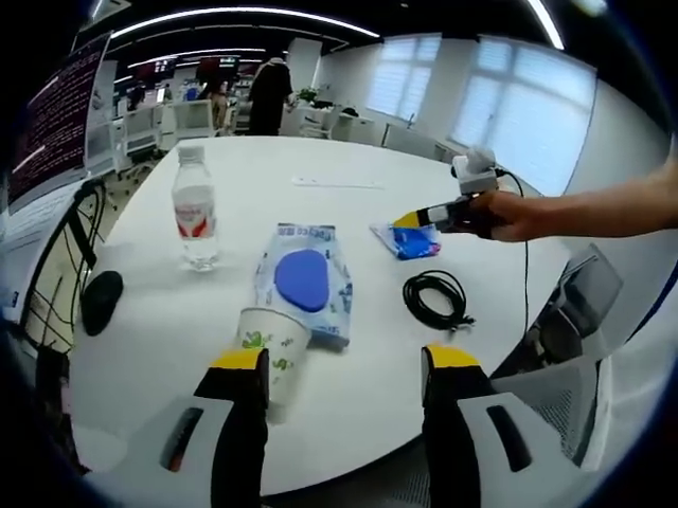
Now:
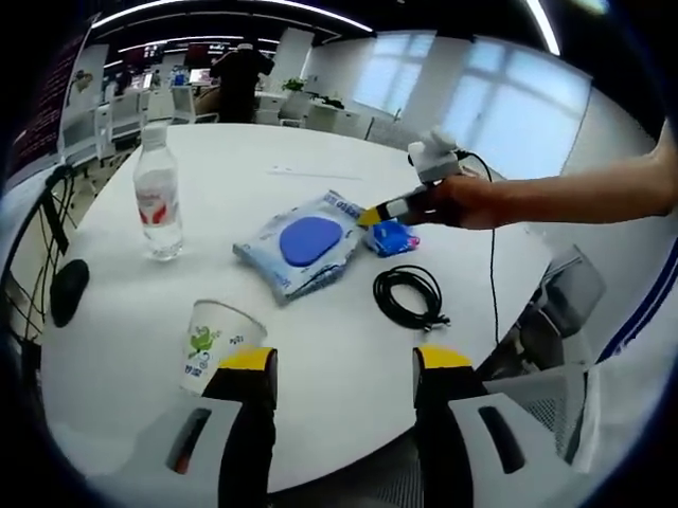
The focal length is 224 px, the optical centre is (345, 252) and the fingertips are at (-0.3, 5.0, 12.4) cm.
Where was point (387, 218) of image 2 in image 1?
[425, 223]
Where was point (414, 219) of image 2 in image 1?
[450, 227]
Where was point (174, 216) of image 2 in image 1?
[213, 229]
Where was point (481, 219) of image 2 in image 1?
[514, 232]
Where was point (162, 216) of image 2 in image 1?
[202, 230]
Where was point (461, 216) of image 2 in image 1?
[493, 227]
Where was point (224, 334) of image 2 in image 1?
[275, 338]
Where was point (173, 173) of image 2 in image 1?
[211, 188]
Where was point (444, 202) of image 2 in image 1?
[480, 212]
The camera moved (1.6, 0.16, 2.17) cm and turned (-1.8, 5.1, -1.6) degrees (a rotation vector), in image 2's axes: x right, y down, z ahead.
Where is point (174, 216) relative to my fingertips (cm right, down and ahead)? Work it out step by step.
In image 1: (213, 229)
Lens distortion: too large to triangulate
Depth by eye: about 20.8 cm
Right of the camera: about -20.5 cm
Down from the camera: about -4.3 cm
Offset = (right, down, depth) - fingertips = (-20.5, -4.3, 20.8) - (-0.3, 5.0, 12.4) = (-20.2, -9.3, 8.4) cm
Between the fingers? no
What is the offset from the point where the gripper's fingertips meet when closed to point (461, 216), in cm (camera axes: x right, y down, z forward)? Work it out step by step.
In image 1: (493, 227)
Lens distortion: too large to triangulate
Depth by eye: about 26.6 cm
Right of the camera: about 15.3 cm
Down from the camera: about -4.8 cm
Offset = (right, down, depth) - fingertips = (15.3, -4.8, 26.6) - (-0.3, 5.0, 12.4) = (15.6, -9.8, 14.2) cm
Between the fingers? no
